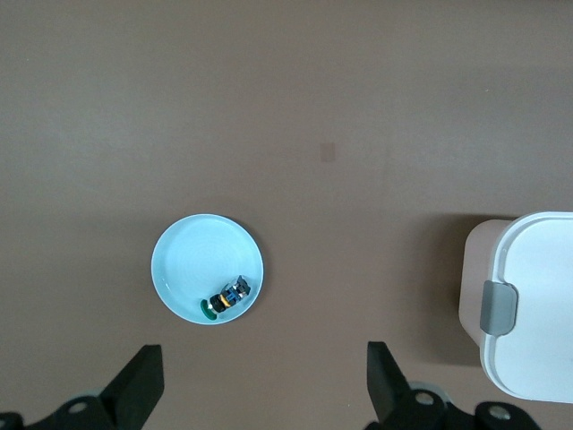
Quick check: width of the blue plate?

It measures about 184 mm.

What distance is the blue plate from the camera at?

It's roughly 575 mm from the lens.

